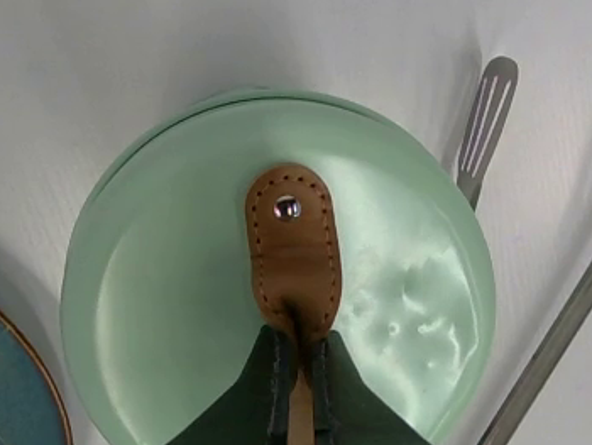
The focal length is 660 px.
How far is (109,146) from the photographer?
302 millimetres

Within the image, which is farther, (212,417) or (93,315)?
(93,315)

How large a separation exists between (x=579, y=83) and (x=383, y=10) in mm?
104

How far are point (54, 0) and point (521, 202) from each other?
0.773 feet

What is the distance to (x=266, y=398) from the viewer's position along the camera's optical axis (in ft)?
0.323

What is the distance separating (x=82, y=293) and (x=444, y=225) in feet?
0.278

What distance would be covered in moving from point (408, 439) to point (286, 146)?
0.247ft

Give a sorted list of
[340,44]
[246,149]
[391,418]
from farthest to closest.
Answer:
[340,44]
[246,149]
[391,418]

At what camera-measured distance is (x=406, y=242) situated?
150 mm

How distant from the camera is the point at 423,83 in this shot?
310 mm

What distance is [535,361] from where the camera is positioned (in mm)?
349

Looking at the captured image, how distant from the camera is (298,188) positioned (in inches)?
5.54

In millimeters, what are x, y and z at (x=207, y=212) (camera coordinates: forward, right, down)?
(146, -19, -2)

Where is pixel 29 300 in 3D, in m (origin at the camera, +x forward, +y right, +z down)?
(0.315, -0.126, 0.037)

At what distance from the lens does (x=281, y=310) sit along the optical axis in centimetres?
14.4

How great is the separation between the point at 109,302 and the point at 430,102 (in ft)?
0.679

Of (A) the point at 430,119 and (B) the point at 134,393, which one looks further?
(A) the point at 430,119

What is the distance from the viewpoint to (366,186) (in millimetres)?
145

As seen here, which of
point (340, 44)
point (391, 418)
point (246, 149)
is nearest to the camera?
point (391, 418)

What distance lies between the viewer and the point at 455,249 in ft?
0.503

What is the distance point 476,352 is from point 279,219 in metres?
0.062

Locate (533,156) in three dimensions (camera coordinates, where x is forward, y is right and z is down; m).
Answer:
(0.324, 0.118, -0.033)

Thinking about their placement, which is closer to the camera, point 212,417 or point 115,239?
point 212,417
